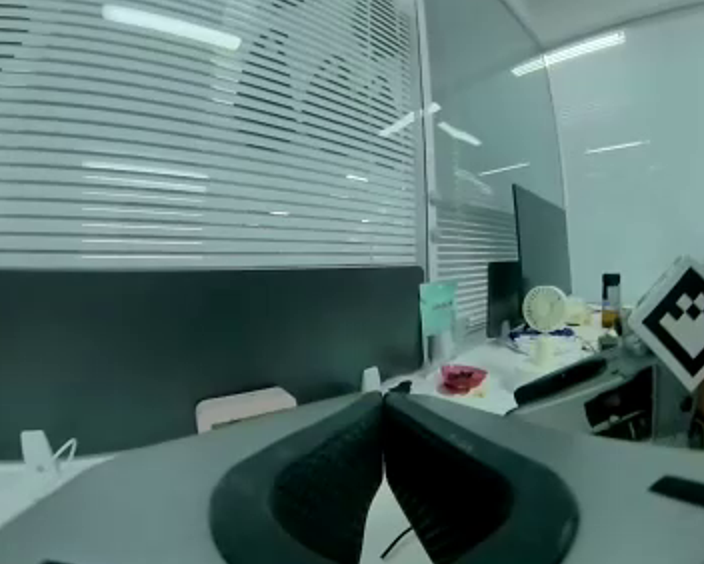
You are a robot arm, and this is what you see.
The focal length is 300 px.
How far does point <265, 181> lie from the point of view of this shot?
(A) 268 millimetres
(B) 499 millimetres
B
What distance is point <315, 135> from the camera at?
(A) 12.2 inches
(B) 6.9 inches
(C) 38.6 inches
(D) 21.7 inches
D
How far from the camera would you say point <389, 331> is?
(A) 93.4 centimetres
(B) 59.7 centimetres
B
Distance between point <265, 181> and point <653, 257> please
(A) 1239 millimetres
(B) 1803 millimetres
B
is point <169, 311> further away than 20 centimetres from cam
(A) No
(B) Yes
B
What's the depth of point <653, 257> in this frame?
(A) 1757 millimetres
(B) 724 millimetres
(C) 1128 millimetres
C
